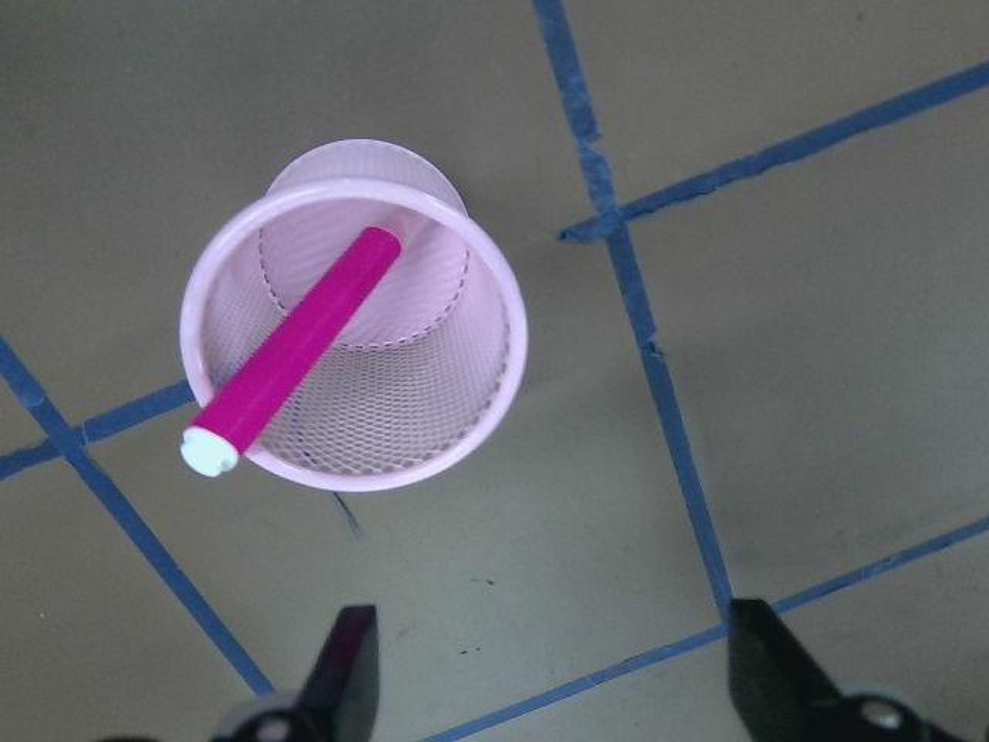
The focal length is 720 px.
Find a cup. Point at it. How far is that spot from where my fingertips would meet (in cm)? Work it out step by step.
Where the fingertips would meet: pixel (550, 629), depth ~ 16.0 cm
Cup: pixel (502, 333), depth ~ 20.9 cm
Ahead = object depth - fingertip depth = 20.9 - 16.0 = 4.9 cm
Right of the fingertips ~ -1.0 cm
Down from the fingertips ~ -6.9 cm
Straight-line distance = sqrt(ahead**2 + right**2 + down**2) = sqrt(4.9**2 + (-1.0)**2 + (-6.9)**2) = 8.5 cm
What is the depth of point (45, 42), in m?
0.233
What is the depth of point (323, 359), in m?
0.270
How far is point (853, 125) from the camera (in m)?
0.285
